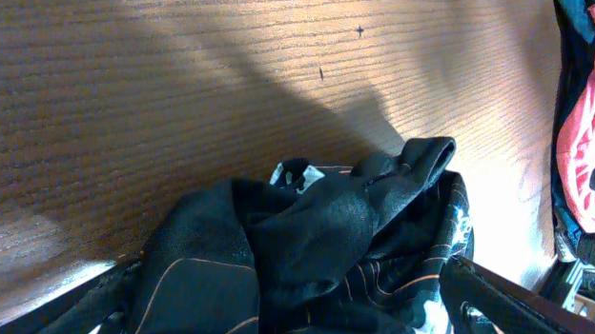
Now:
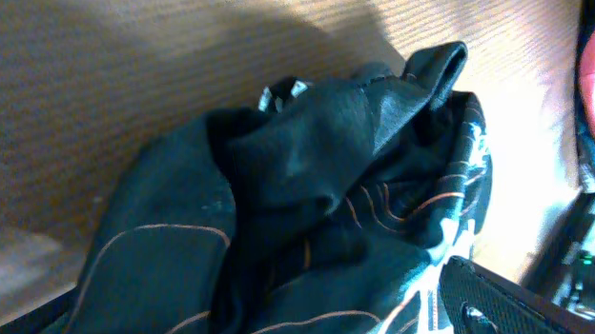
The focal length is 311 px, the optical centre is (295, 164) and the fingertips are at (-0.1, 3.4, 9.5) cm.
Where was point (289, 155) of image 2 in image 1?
[300, 243]
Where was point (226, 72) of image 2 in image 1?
[246, 146]
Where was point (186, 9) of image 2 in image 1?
[220, 93]
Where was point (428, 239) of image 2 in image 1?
[413, 319]
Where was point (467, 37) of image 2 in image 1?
[457, 117]
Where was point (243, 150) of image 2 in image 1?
[262, 232]
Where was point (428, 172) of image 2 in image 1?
[415, 248]
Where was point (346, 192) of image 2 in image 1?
[345, 274]
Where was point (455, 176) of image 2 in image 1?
[438, 259]
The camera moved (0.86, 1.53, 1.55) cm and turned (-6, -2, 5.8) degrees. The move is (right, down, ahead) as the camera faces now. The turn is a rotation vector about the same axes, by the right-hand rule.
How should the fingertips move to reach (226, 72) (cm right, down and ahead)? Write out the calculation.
Match in image 1: (246, 146)
Lens distortion: small
With the camera's turn undone = (246, 146) rotated by (6, 2, -5.8) degrees = (253, 118)
Disparity in y = 118 - 72 = 46 px
Pixels from centre = 118 - 164 = -46 px
Depth = (focal length * move down - pixels from centre * move ahead) / disparity = (311 * 1.53 - (-46) * 1.55) / 46 = (475.83 - (-71.3)) / 46 = 547.13 / 46 = 11.9 cm
Right of the camera = (x - centre x) * depth / focal length = (226 - 295) * 11.9 / 311 = -2.6 cm
Down from the camera = (y - centre y) * depth / focal length = (72 - 164) * 11.9 / 311 = -3.5 cm
Offset = (right, down, depth) - fingertips = (-2.6, -3.5, 11.9) - (-0.1, 3.4, 9.5) = (-2.5, -6.9, 2.4) cm
Between the fingers? no
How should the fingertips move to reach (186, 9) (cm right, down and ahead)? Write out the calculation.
Match in image 1: (220, 93)
Lens distortion: small
With the camera's turn undone = (220, 93) rotated by (6, 2, -5.8) degrees = (221, 66)
Disparity in y = 66 - 9 = 57 px
Pixels from centre = 66 - 164 = -98 px
Depth = (focal length * move down - pixels from centre * move ahead) / disparity = (311 * 1.53 - (-98) * 1.55) / 57 = (475.83 - (-151.9)) / 57 = 627.73 / 57 = 11.0 cm
Right of the camera = (x - centre x) * depth / focal length = (186 - 295) * 11.0 / 311 = -3.9 cm
Down from the camera = (y - centre y) * depth / focal length = (9 - 164) * 11.0 / 311 = -5.5 cm
Offset = (right, down, depth) - fingertips = (-3.9, -5.5, 11.0) - (-0.1, 3.4, 9.5) = (-3.8, -8.9, 1.5) cm
Between the fingers? no
